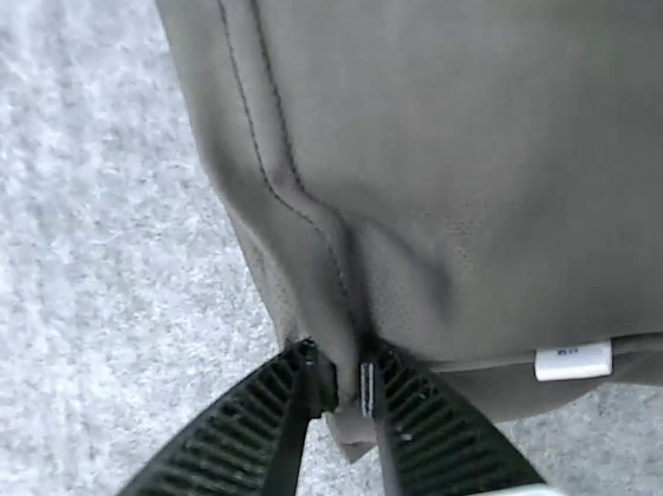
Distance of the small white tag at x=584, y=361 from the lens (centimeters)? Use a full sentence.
Measured from the camera, the small white tag at x=584, y=361 is 12.7 cm away.
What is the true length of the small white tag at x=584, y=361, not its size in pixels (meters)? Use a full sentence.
The actual length of the small white tag at x=584, y=361 is close to 0.017 m.
